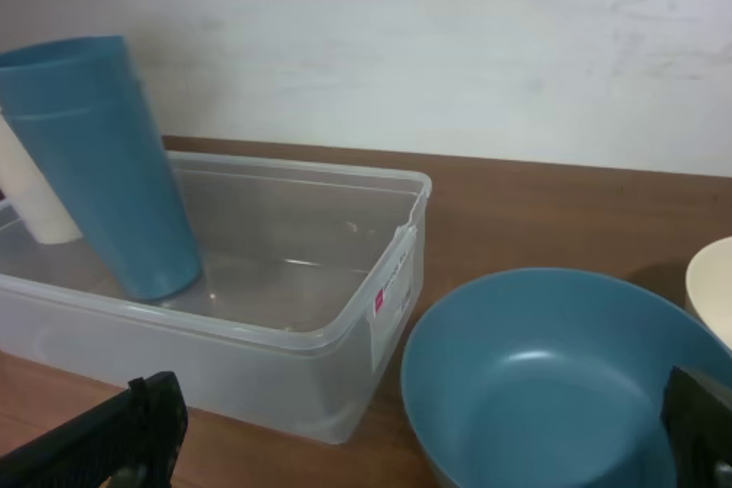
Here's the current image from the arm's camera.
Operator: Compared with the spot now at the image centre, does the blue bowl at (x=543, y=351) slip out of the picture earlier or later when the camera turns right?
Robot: later
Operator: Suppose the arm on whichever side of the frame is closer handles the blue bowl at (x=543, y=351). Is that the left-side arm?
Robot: no
